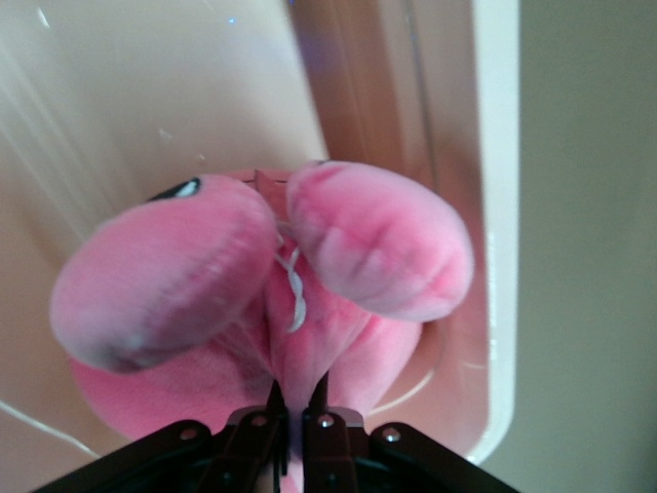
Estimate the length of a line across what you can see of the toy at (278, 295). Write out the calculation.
True size ≈ 14.0 cm
Edge pixels: (51, 321), (472, 273)
Apparent size = √((472 − 51)² + (321 − 273)²) = 424 px
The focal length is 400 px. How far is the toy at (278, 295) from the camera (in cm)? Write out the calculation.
Depth = focal length × true size / apparent size = 400 × 14.0 / 424 = 13.2 cm
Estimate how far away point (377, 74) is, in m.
0.215
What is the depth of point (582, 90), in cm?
25.9
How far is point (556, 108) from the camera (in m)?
0.262
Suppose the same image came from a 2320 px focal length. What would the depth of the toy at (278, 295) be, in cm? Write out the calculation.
Depth = focal length × true size / apparent size = 2320 × 14.0 / 424 = 76.6 cm
